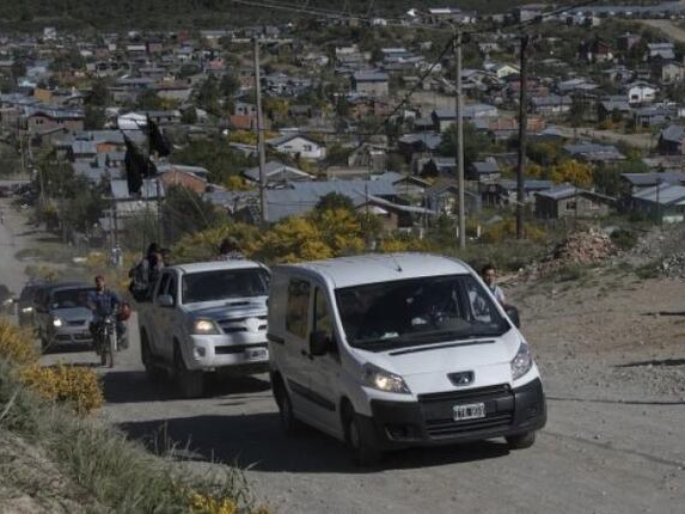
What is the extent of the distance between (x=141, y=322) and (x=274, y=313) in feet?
19.8

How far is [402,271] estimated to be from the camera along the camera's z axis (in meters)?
12.7

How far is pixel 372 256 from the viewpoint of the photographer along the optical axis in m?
13.7

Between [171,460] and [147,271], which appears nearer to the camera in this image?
[171,460]

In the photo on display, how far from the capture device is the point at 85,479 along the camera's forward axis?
26.7ft

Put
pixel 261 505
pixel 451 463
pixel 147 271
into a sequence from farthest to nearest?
pixel 147 271, pixel 451 463, pixel 261 505

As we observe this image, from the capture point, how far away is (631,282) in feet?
79.5

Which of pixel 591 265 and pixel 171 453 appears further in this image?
pixel 591 265

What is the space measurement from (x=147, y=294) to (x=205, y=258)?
44.9ft

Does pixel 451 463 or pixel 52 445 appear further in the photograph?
pixel 451 463

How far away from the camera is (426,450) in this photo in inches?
480

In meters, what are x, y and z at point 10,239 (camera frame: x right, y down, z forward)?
(-13.05, -0.68, 58.52)

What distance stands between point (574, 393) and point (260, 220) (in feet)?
89.8

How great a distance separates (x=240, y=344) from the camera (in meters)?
16.7

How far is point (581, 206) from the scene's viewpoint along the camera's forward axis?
57.4m

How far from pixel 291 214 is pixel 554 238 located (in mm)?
15331

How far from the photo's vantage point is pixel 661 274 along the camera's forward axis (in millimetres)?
24491

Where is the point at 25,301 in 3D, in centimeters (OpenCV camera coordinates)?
(-650, 92, 3057)

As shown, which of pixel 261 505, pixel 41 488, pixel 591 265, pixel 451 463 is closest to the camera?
pixel 41 488

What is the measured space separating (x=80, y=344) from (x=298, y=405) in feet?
44.8

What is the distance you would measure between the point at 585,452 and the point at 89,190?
176ft

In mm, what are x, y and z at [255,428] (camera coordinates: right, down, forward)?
(-833, 1638, 14281)

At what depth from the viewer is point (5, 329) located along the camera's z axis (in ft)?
54.0
